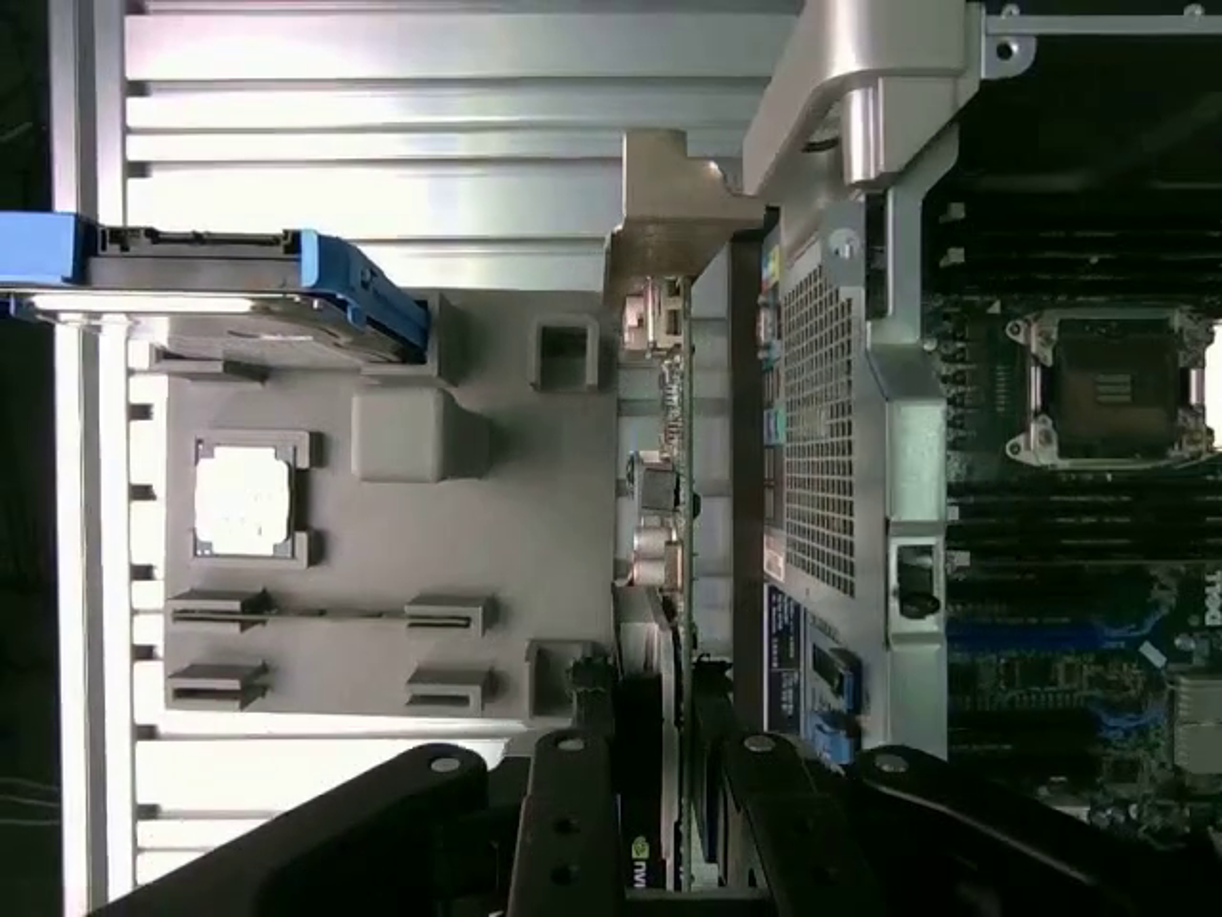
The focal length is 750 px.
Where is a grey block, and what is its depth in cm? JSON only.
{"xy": [413, 438], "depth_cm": 22.6}
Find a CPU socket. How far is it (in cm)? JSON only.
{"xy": [1114, 373], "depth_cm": 35.1}
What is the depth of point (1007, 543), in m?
0.351
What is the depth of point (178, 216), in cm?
37.4
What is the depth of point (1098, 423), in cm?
35.1
